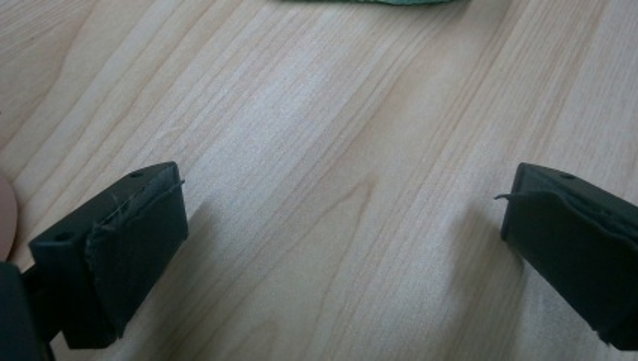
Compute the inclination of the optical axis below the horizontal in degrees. Around 68 degrees.
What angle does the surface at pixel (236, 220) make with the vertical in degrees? Around 90 degrees.
